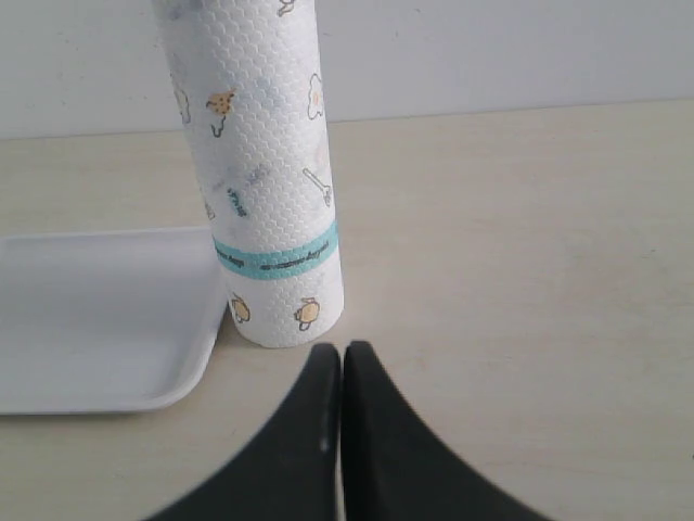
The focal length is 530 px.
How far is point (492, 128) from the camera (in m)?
0.618
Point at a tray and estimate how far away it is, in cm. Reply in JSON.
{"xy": [112, 315], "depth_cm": 40.6}
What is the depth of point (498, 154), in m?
0.564
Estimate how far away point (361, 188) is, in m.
0.535
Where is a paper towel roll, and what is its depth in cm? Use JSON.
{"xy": [244, 62], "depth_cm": 25.9}
